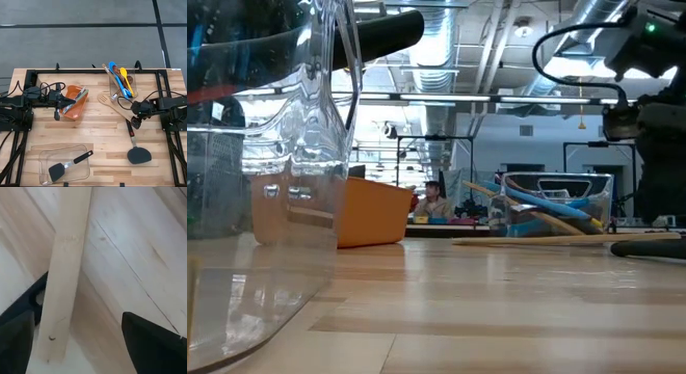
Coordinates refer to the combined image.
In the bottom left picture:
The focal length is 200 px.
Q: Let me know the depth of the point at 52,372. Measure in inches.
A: 5.9 in
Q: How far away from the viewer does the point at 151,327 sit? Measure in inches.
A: 3.4 in
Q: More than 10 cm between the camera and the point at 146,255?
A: yes
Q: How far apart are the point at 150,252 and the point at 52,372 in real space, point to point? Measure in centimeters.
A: 11.8 cm
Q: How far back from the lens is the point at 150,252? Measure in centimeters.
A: 15.5 cm
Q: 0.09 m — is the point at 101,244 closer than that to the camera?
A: no
